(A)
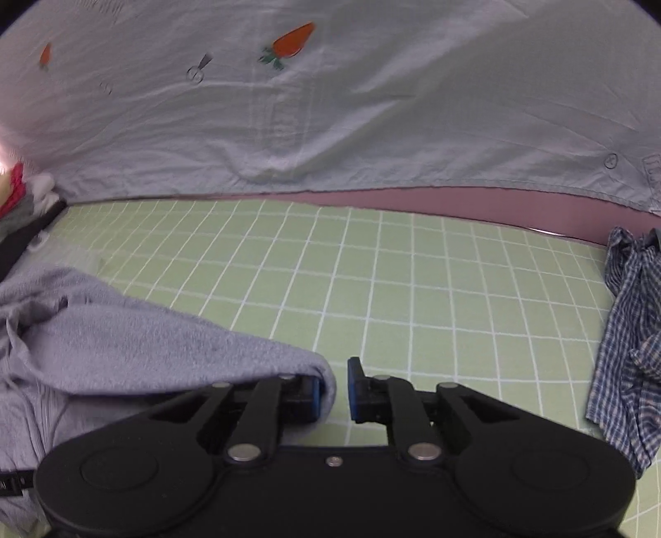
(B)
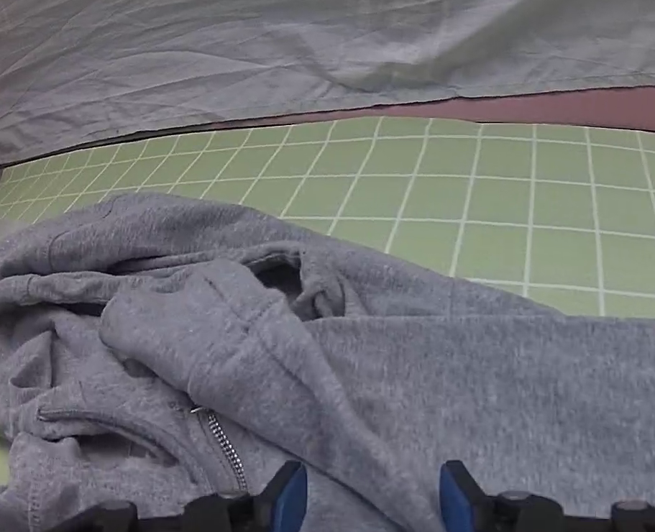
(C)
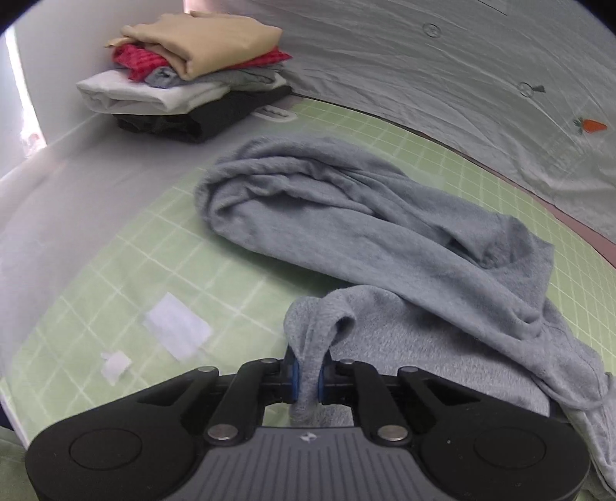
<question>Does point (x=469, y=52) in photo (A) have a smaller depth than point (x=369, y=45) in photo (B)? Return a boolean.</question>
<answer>true</answer>
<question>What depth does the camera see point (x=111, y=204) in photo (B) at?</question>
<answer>approximately 33.3 centimetres</answer>
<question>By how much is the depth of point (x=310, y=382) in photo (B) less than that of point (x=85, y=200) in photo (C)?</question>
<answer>11.9 centimetres</answer>
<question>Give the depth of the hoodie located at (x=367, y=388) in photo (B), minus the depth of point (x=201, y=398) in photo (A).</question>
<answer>12.4 centimetres</answer>
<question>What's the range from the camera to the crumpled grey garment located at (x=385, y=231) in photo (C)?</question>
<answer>approximately 24.5 centimetres</answer>
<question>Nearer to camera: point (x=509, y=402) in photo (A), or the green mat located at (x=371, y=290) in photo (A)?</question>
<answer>point (x=509, y=402) in photo (A)</answer>
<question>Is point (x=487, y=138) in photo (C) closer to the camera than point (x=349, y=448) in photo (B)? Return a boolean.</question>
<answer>false</answer>
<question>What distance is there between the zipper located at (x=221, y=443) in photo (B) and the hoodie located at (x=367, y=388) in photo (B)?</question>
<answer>approximately 6.2 centimetres</answer>
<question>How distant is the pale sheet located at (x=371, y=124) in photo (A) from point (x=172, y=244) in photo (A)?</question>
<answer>approximately 28.4 centimetres</answer>
